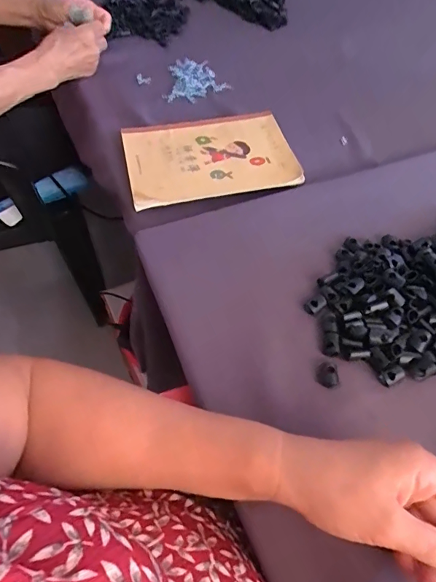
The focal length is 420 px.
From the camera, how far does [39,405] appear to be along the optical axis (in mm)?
290

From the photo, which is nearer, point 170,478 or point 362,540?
point 362,540

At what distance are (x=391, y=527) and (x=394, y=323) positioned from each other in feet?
0.624

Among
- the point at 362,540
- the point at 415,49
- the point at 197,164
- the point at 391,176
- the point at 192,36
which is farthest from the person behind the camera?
the point at 415,49

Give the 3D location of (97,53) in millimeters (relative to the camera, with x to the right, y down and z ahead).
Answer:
(-191, -376, 667)

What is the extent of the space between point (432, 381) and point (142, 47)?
719mm

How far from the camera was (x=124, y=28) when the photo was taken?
0.776 metres

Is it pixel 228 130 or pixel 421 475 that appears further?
pixel 228 130

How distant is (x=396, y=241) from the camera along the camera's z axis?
45.7cm

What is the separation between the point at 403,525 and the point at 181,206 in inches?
14.91

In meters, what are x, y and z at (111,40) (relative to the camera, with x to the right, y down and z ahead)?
(-0.181, -0.428, 0.720)

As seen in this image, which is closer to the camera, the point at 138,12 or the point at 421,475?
the point at 421,475

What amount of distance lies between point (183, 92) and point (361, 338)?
1.551 ft

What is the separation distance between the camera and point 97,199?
0.782m

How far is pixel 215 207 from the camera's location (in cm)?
48.6

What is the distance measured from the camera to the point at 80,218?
30.88 inches

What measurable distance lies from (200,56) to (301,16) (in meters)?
0.277

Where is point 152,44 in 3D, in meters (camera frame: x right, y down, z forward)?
(-0.119, -0.449, 0.768)

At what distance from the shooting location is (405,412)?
352mm

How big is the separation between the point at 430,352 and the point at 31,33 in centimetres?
81.6

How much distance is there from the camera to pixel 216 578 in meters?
0.254

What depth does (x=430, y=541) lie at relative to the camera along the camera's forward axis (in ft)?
0.788

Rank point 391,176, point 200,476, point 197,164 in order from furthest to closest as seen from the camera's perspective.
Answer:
1. point 197,164
2. point 391,176
3. point 200,476
